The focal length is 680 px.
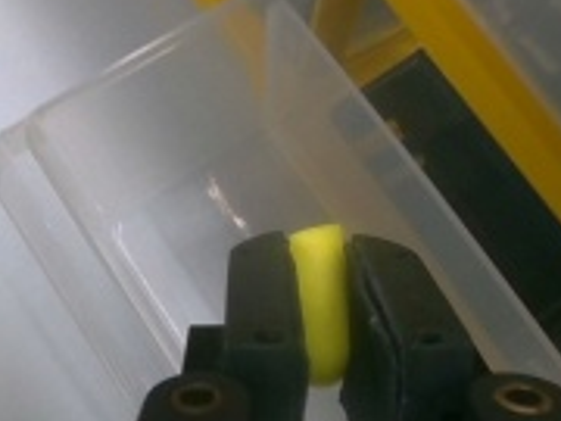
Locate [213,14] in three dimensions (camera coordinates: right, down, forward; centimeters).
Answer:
(-1.5, -4.4, 15.6)

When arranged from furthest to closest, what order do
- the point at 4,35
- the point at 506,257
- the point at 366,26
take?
1. the point at 4,35
2. the point at 506,257
3. the point at 366,26

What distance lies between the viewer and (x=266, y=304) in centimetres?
8.6

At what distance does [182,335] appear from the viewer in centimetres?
23.3

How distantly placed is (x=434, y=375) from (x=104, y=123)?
110 millimetres

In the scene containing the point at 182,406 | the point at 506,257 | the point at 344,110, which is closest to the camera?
the point at 182,406

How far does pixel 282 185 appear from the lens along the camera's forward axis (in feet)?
0.826

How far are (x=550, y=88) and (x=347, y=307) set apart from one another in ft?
0.223

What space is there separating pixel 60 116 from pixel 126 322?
0.049 m

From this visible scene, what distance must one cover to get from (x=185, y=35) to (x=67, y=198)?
0.046 metres

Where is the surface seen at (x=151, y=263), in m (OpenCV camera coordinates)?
(-0.047, 0.019, 0.241)

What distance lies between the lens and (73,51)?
26.6cm

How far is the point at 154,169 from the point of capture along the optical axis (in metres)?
0.252

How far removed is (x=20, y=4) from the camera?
0.271 m

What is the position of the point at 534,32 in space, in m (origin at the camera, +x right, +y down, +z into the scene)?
(0.049, -0.034, 0.134)

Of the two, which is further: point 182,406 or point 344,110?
point 344,110

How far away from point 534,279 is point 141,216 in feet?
0.463

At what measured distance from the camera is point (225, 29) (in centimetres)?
16.3

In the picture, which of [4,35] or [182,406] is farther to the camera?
[4,35]

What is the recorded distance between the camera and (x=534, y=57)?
13.6 centimetres

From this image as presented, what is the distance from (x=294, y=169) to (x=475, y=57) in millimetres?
103

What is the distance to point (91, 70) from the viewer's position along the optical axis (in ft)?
0.865

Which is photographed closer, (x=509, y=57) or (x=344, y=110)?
(x=509, y=57)
